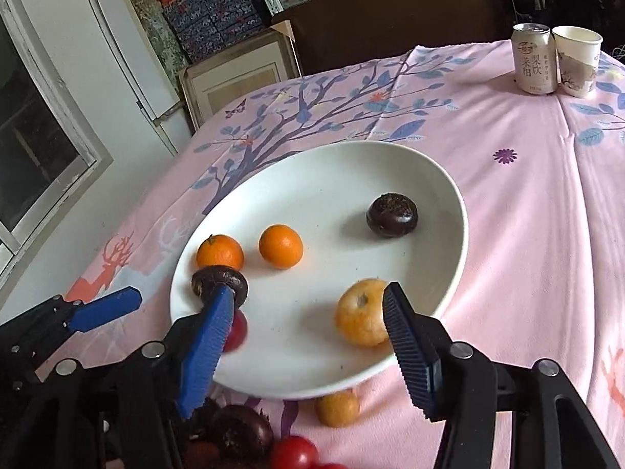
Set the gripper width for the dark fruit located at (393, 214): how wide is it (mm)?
41
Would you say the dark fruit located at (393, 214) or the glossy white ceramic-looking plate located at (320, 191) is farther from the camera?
glossy white ceramic-looking plate
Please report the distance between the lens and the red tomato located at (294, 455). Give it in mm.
136
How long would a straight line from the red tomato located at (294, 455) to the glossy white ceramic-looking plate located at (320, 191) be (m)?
0.248
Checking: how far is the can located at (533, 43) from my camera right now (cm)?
27.9
